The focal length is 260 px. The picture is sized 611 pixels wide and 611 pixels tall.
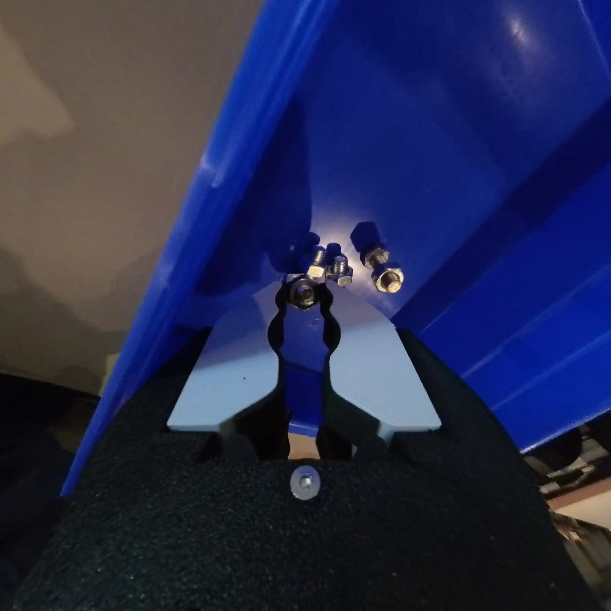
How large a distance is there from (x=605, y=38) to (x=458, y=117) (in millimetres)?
69

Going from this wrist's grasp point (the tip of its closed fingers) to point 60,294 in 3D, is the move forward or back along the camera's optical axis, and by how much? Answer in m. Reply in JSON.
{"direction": "forward", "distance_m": 0.019}

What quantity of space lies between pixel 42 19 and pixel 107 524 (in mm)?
168

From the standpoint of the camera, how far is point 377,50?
11.4 cm

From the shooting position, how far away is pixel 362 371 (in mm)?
76

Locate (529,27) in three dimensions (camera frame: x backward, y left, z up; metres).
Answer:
(-0.117, -0.102, 0.127)

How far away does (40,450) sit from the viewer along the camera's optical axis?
0.186m

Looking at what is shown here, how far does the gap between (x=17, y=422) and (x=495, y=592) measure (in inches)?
11.03

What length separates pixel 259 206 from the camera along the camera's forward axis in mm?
146

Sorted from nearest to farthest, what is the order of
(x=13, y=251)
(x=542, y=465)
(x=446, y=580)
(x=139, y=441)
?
(x=446, y=580) < (x=139, y=441) < (x=13, y=251) < (x=542, y=465)

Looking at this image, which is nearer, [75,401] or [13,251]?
[13,251]

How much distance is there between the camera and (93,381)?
209 millimetres

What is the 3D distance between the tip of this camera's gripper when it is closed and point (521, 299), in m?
0.150

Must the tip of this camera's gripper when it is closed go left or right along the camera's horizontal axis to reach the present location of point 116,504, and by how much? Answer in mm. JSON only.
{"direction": "left", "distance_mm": 35}

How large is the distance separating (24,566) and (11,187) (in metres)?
0.225

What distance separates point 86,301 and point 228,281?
0.304 feet

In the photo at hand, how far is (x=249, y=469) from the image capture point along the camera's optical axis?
50 millimetres

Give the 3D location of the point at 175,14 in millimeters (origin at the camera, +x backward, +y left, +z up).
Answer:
(-101, 51, 114)

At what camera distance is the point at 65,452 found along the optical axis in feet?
0.644

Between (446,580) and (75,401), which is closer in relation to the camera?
(446,580)

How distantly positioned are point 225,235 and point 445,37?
0.459 ft

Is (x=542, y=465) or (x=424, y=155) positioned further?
(x=542, y=465)

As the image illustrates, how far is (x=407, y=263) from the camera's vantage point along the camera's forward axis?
0.184 metres

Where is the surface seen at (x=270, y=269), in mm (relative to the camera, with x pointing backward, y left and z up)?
(-170, 23, 24)

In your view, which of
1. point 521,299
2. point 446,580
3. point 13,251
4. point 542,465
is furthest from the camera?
point 542,465

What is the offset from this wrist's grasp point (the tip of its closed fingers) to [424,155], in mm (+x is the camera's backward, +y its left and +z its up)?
(-1, -67, 73)

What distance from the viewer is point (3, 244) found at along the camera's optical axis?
13.9 centimetres
